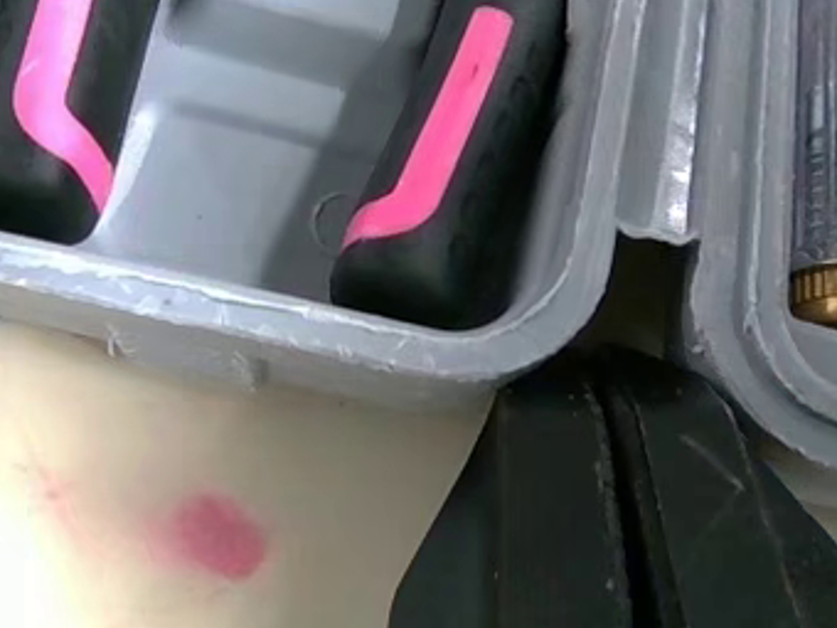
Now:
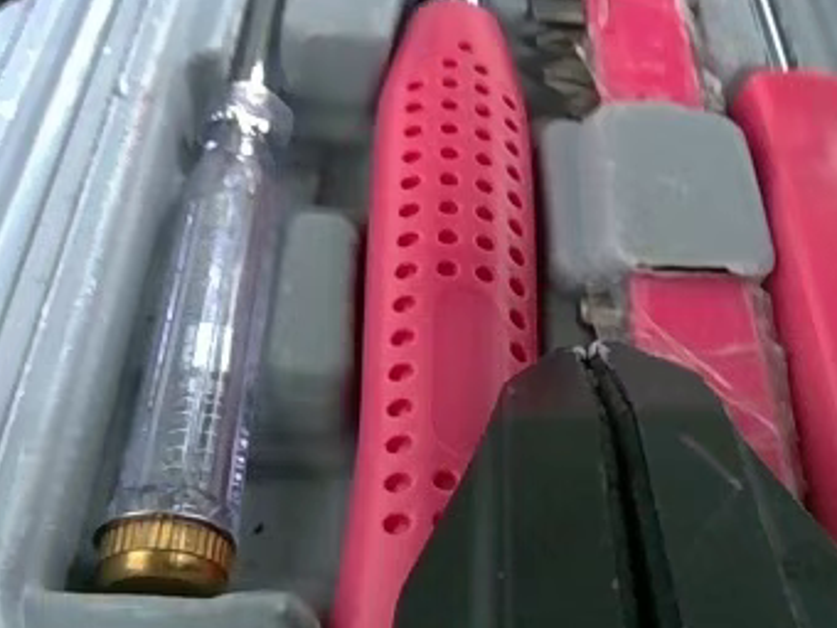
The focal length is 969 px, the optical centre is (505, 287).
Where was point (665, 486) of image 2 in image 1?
on the gripper
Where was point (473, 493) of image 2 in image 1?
on the gripper
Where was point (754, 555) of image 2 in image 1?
on the gripper
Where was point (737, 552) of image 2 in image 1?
on the gripper
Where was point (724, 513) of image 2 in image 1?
on the gripper
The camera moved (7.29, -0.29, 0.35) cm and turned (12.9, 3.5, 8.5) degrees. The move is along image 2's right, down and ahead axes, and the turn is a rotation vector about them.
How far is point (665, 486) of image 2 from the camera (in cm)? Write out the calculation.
Match in image 1: it moves with the camera, so can't triangulate
Estimated depth ≈ 6.7 cm
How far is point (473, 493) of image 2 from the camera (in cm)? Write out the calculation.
Match in image 1: it moves with the camera, so can't triangulate
Estimated depth ≈ 6.9 cm
